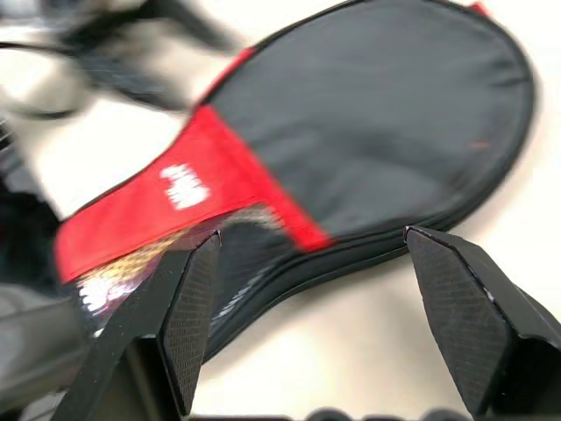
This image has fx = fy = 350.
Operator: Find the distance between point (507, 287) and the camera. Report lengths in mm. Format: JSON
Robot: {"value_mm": 68}
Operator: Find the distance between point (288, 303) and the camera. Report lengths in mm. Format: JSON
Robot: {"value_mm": 166}
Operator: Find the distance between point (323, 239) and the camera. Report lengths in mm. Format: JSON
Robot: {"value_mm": 164}
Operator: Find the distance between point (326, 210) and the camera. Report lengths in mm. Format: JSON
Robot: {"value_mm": 171}
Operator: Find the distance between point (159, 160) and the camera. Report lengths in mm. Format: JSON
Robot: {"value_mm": 216}
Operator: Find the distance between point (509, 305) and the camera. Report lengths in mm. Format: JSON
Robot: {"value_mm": 64}
